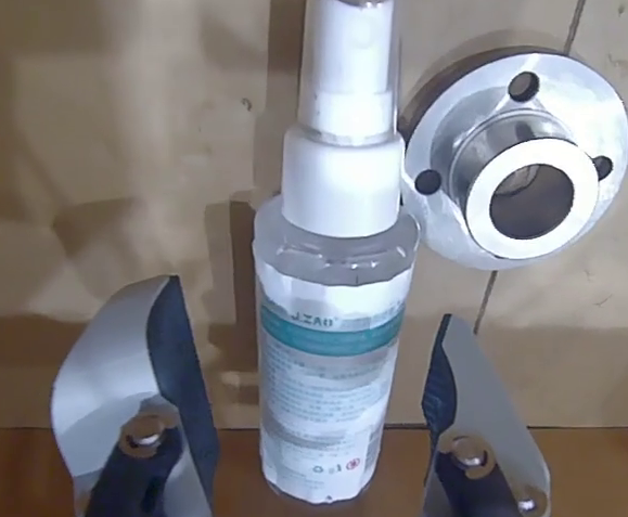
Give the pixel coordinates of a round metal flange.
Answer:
(520,169)

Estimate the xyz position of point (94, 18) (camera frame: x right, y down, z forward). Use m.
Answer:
(-0.048, -0.053, 0.120)

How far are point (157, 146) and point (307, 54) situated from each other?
0.048 metres

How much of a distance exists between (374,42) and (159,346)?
7.3 cm

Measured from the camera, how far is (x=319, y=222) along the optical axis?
0.374 ft

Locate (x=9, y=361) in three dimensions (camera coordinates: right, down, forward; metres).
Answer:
(-0.100, 0.033, 0.166)

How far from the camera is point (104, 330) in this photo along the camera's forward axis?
0.355 feet

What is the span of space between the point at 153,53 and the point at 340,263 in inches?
2.54

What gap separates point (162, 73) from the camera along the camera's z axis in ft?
0.413

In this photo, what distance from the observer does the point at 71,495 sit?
16.0cm

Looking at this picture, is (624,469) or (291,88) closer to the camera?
(291,88)

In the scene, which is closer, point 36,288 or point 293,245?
point 293,245

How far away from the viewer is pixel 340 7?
0.098 metres

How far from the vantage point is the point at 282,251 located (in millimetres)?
117

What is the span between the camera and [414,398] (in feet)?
0.602

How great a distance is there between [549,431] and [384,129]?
0.146 m

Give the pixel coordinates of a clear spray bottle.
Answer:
(330, 271)

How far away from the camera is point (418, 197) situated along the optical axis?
0.138 meters

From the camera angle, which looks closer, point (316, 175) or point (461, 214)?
point (316, 175)
